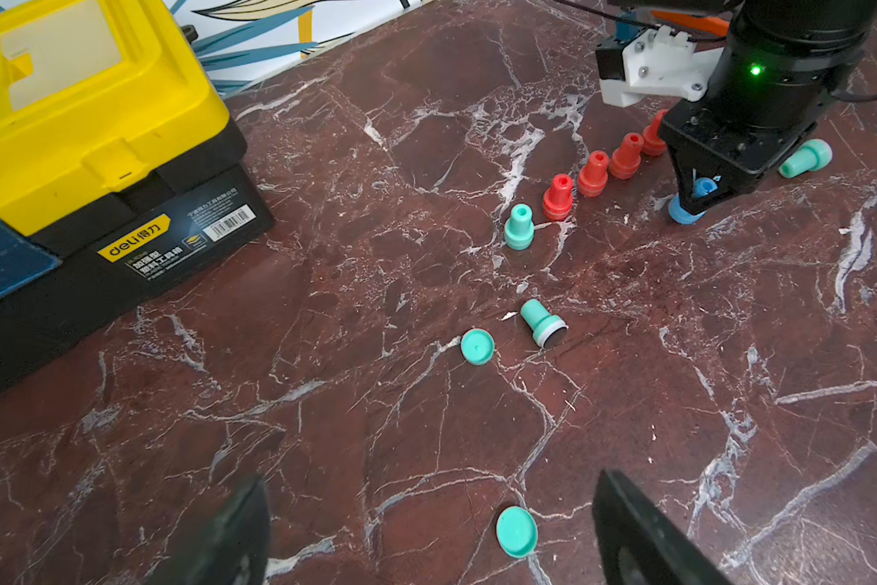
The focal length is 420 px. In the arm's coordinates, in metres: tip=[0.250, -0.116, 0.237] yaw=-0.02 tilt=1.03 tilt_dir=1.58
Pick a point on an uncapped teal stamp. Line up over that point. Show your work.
Uncapped teal stamp: at (543, 322)
Where the gripper would land: (452, 519)
Error right in the image ~ 0.076 m
Error up in the image ~ 0.123 m
Image right, in the arm's axes = (cos(yaw), sin(yaw)) = (cos(-0.02), sin(-0.02)) = (1.000, -0.020)
Image up, in the arm's axes = (-sin(yaw), cos(yaw)) = (0.020, 1.000)
Move = error right * image right + error up * image up = 0.076 * (1.000, -0.020) + 0.123 * (0.020, 1.000) = (0.078, 0.121) m
New position = tip + move = (0.250, -0.116) + (0.078, 0.121) = (0.328, 0.005) m
Distance to move = sqrt(0.078**2 + 0.121**2) = 0.144 m
Already lined up (within 0.02 m)? 0.144 >= 0.02, so no
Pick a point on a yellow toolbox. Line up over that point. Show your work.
Yellow toolbox: at (30, 139)
Where the gripper would land: (452, 519)
Error right in the image ~ -0.243 m
Error up in the image ~ 0.178 m
Image right, in the arm's axes = (cos(yaw), sin(yaw)) = (cos(-0.02), sin(-0.02)) = (1.000, -0.020)
Image up, in the arm's axes = (-sin(yaw), cos(yaw)) = (0.020, 1.000)
Move = error right * image right + error up * image up = -0.243 * (1.000, -0.020) + 0.178 * (0.020, 1.000) = (-0.239, 0.183) m
New position = tip + move = (0.250, -0.116) + (-0.239, 0.183) = (0.011, 0.067) m
Distance to move = sqrt((-0.239)**2 + 0.183**2) = 0.301 m
Already lined up (within 0.02 m)? 0.301 >= 0.02, so no
